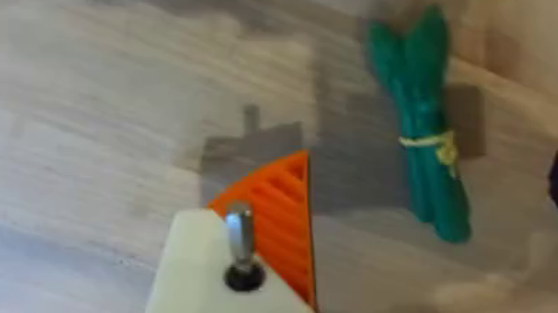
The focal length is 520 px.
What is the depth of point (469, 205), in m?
0.233
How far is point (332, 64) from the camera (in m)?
0.232
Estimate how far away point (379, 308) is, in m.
0.261
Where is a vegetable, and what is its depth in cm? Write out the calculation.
Location: (422, 118)
Edges: (406, 31), (428, 222)
Span in the image = √((428 − 406)² + (222 − 31)²) = 192 px
Physical span ≈ 8.5 cm
Depth = focal length × physical span ÷ span in the image = 520 × 8.5 ÷ 192 = 23.0 cm
